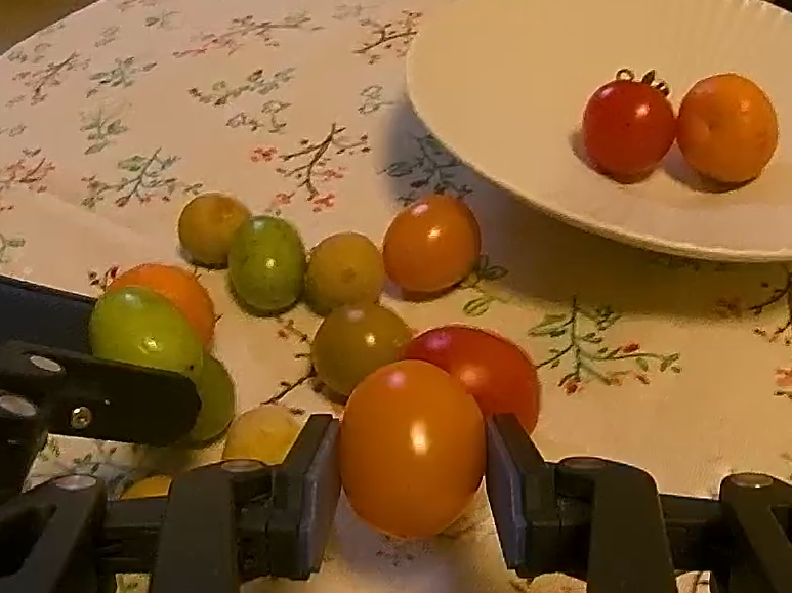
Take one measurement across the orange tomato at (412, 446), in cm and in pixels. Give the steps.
True size: about 3.4 cm
Opposite edges: (412, 359), (412, 539)
Size in the image = 539 - 359 = 180 px
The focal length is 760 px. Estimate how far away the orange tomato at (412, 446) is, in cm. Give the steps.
Distance = focal length * true size / size in the image = 760 * 3.4 / 180 = 14.4 cm
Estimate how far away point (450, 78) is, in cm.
29.5
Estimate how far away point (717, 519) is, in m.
0.088
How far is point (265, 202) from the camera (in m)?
0.302
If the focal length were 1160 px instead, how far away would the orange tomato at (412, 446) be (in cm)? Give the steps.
Distance = focal length * true size / size in the image = 1160 * 3.4 / 180 = 21.9 cm
